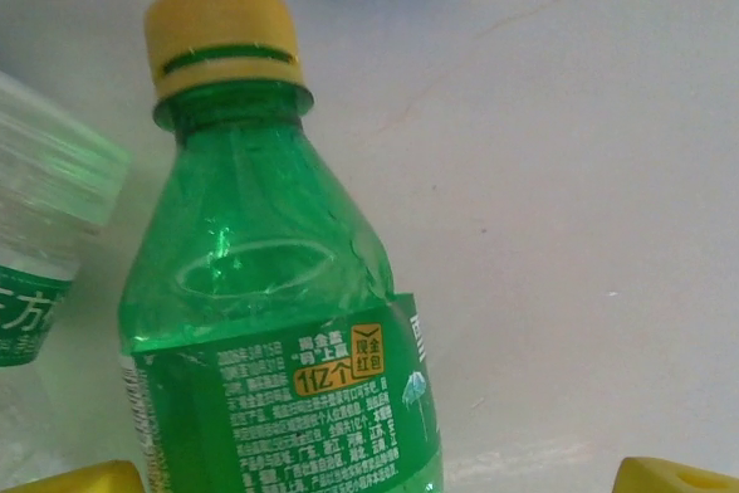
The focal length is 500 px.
If the green plastic bottle at (280,428) started tipping sideways toward the green label at (14,310), which side of the green plastic bottle at (280,428), left or right as the camera sees it, would need a brace? Left
After mirroring the image horizontally, which of the two has the smaller x coordinate, the green label at (14,310) or the green plastic bottle at (280,428)? The green plastic bottle
If each object's y is its pixel distance from the top edge of the image, which is nearer zero, the green plastic bottle at (280,428) or the green label at (14,310)? The green label
